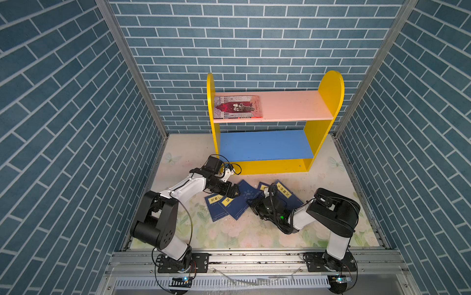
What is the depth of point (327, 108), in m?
0.78
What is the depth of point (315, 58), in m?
0.90
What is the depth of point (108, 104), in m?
0.76
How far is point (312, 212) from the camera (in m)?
0.51
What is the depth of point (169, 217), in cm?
45.4
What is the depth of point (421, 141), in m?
0.68
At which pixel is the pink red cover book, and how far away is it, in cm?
(226, 106), 76.4 cm
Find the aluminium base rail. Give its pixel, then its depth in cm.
(221, 266), 74.9 cm
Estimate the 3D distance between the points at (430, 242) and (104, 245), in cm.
123.5
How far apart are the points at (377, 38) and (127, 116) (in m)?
1.24
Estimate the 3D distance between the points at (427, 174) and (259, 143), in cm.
69.0
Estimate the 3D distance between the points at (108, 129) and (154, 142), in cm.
41.5
